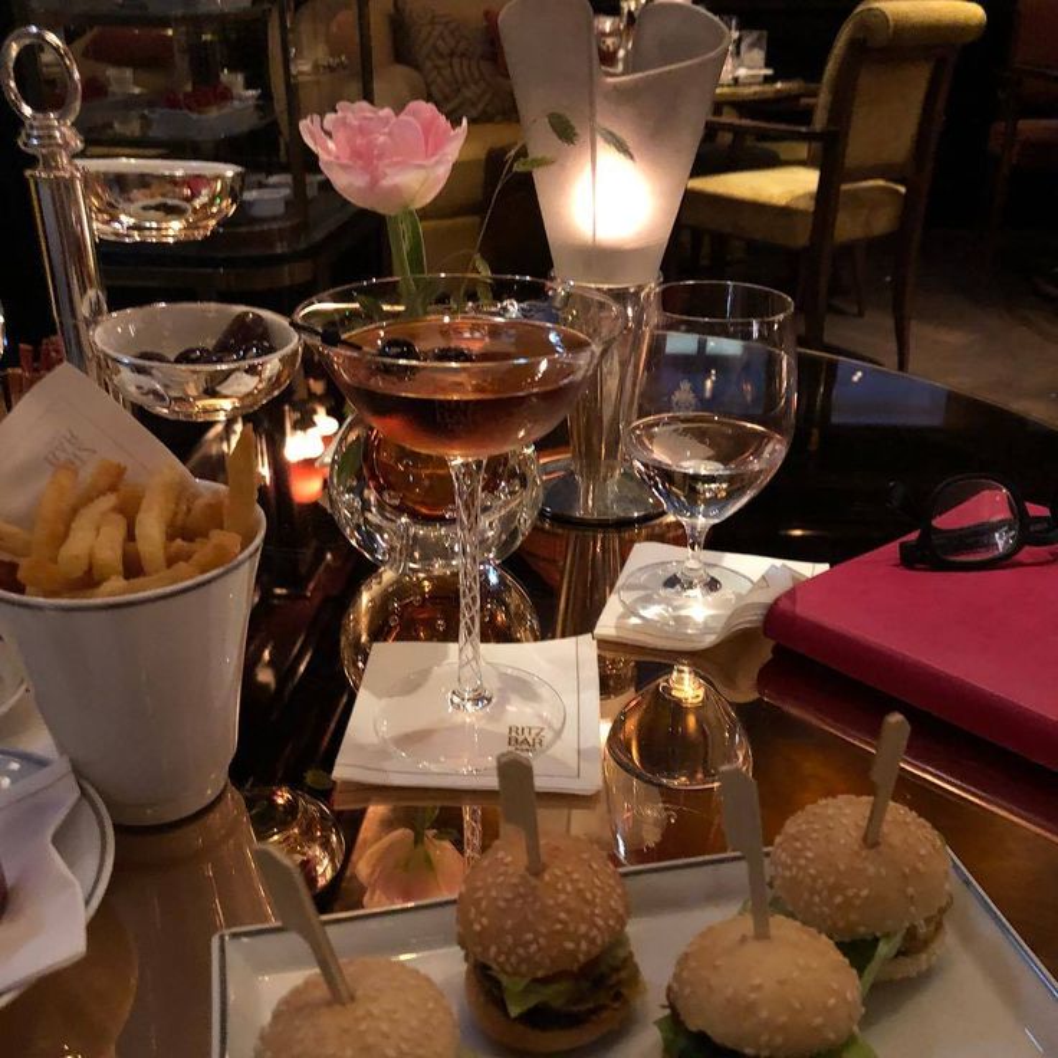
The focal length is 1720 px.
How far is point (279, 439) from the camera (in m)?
0.876
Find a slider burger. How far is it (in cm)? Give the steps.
Position in the image: (545, 945)
Edge pixels: (519, 835), (559, 1048)
Size in pixels = sqrt((559 - 519)**2 + (1048 - 835)**2) = 217 px
Real size ~ 6.5 cm
Depth = focal length * real size / size in pixels = 1720 * 6.5 / 217 = 51.5 cm
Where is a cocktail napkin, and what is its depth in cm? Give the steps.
Position in the image: (529, 656)
Edge pixels: (345, 730), (598, 707)
Size in pixels = sqrt((598 - 345)**2 + (730 - 707)**2) = 254 px
Real size ~ 9.4 cm
Depth = focal length * real size / size in pixels = 1720 * 9.4 / 254 = 63.7 cm
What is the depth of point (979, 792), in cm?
60.0
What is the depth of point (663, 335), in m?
0.702
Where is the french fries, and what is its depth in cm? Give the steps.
Position in the image: (130, 531)
Edge pixels: (0, 554), (253, 502)
Size in pixels = sqrt((253 - 0)**2 + (554 - 502)**2) = 258 px
Real size ~ 8.4 cm
Depth = focal length * real size / size in pixels = 1720 * 8.4 / 258 = 56.0 cm
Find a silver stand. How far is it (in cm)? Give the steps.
Position in the image: (601, 436)
Edge pixels: (587, 522), (630, 286)
Size in pixels = sqrt((630 - 587)**2 + (522 - 286)**2) = 240 px
Real size ~ 11.3 cm
Depth = focal length * real size / size in pixels = 1720 * 11.3 / 240 = 81.0 cm
